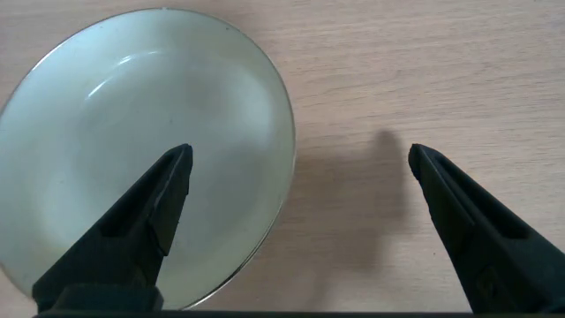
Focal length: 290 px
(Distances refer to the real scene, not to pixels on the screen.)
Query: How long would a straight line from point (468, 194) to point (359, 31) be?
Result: Roughly 12.8 centimetres
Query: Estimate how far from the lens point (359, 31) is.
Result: Roughly 17.9 centimetres
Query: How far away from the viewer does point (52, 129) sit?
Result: Roughly 15.6 centimetres
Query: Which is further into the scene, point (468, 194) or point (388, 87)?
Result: Point (388, 87)
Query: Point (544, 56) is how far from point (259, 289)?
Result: Roughly 19.9 centimetres
